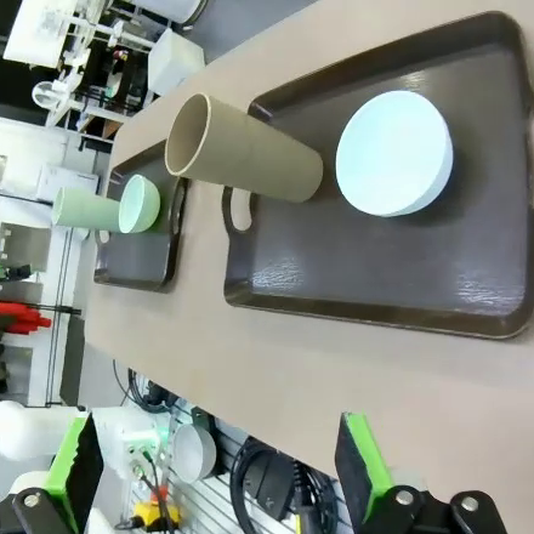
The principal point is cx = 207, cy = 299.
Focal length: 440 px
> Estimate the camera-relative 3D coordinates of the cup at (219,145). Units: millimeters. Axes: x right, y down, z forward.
10, -142, 386
